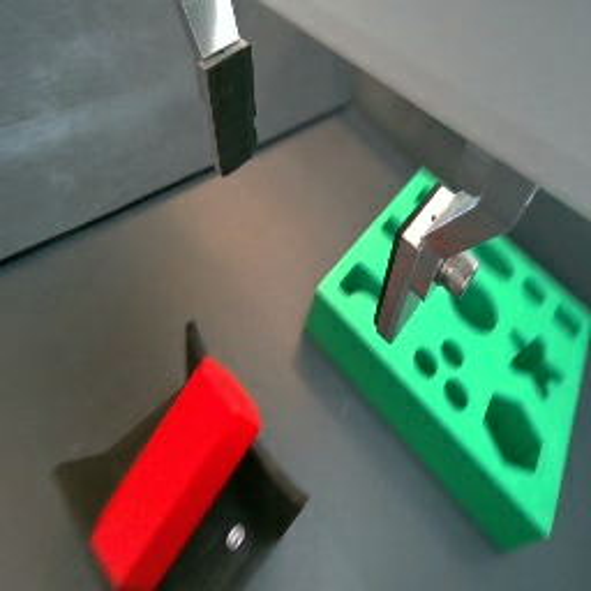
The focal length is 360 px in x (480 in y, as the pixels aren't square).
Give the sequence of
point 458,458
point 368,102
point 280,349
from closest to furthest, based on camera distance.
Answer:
point 458,458 → point 280,349 → point 368,102

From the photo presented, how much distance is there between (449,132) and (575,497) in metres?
0.357

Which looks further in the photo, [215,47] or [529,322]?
[529,322]

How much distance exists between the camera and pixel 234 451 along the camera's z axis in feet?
0.701

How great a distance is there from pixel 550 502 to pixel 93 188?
455 mm

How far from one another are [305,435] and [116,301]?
19.5 cm

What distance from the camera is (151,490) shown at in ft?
0.672

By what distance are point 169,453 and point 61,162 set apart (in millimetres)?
258

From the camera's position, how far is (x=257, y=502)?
0.875 feet

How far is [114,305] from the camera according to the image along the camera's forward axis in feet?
1.077

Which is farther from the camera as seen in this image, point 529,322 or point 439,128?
point 439,128

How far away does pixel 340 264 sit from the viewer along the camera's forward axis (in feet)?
1.142

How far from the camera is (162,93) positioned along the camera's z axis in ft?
1.307

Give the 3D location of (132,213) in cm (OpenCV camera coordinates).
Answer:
(-16.6, -6.6, 38.3)

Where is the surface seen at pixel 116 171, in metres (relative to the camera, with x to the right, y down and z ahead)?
(-0.178, -0.096, 0.370)

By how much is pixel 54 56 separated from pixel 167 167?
12.4 centimetres

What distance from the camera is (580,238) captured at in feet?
1.430

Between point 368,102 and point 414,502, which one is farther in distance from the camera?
point 368,102

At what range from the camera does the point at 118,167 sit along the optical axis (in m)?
0.371

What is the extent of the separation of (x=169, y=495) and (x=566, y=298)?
1.445 ft

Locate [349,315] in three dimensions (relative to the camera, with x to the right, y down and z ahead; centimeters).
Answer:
(5.4, 1.3, 32.2)

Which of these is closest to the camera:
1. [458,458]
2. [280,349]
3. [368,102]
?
[458,458]

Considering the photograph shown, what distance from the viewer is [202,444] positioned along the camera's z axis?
0.203 m
